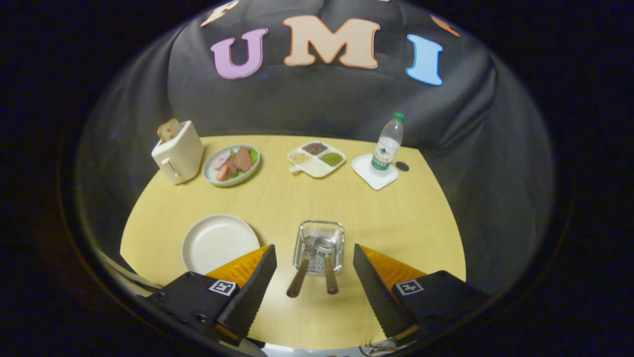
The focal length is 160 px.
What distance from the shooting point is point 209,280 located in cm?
6.1

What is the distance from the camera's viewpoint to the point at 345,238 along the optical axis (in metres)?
0.34

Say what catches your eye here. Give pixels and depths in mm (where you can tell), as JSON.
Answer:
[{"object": "small dark cap", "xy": [402, 167], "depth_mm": 508}, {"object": "yellow table", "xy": [277, 198], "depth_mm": 411}, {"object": "cream toaster", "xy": [178, 151]}, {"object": "plate", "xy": [218, 243], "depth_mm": 299}, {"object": "wire cutlery holder", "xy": [319, 245]}, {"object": "white square coaster", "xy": [369, 176], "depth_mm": 467}]

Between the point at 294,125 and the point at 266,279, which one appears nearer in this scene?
the point at 266,279

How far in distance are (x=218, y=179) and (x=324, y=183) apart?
322 millimetres

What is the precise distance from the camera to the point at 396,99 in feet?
1.61

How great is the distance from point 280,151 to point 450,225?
0.63 meters

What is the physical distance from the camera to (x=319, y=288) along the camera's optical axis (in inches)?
10.20

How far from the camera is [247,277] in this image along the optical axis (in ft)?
0.26

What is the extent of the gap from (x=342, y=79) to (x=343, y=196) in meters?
0.48

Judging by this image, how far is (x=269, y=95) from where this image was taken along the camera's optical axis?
0.54 m

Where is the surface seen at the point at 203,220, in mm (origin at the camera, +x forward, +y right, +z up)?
(312, -284, -99)

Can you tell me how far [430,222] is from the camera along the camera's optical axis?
1.176 feet

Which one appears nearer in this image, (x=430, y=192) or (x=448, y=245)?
(x=448, y=245)

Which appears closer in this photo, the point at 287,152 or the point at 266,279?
the point at 266,279

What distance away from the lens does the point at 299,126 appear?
65.6cm

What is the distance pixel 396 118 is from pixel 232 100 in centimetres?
65.7

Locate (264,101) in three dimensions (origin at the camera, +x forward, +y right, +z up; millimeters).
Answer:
(561, -229, 396)
